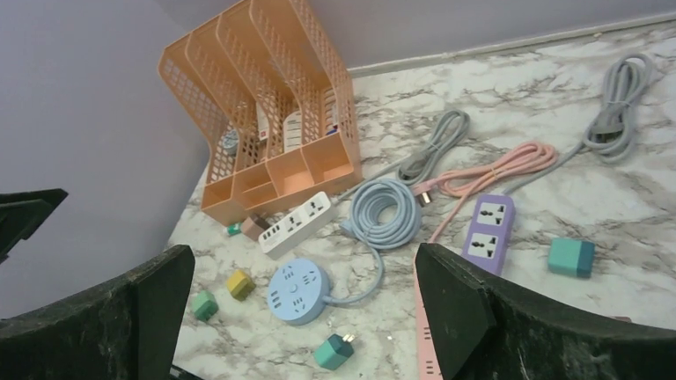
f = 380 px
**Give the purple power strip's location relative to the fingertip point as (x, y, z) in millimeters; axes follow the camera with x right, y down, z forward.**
(231, 33, 370)

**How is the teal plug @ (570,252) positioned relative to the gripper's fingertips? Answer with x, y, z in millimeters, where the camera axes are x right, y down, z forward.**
(310, 44, 314)

